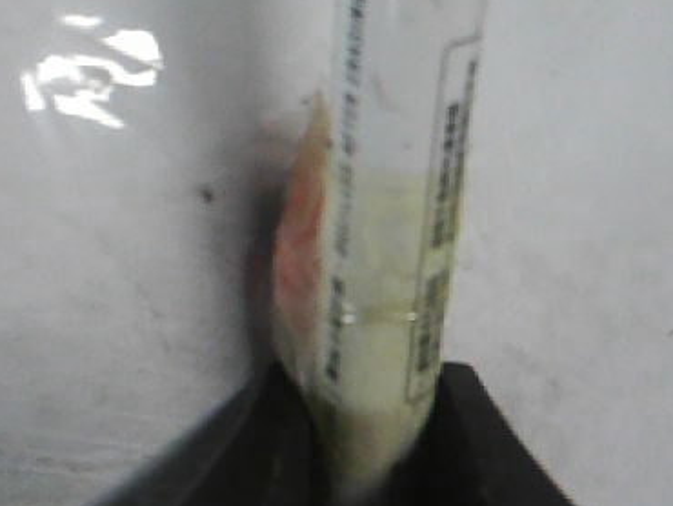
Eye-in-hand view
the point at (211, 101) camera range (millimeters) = 115
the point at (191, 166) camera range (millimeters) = 116
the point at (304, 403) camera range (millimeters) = 101
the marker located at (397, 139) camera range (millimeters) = 87
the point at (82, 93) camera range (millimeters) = 107
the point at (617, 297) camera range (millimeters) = 160
